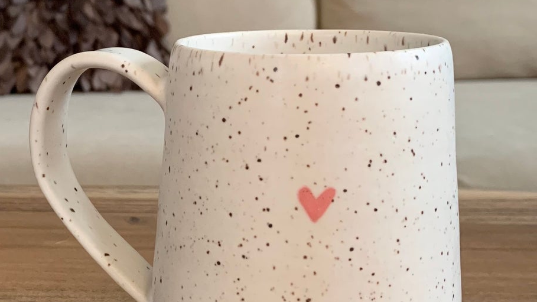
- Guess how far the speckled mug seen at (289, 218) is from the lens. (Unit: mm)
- about 322 mm
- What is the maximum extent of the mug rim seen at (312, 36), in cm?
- about 8.3 cm
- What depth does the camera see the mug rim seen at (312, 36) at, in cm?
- about 36.6 cm
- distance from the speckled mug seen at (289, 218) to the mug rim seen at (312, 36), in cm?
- about 7.0 cm
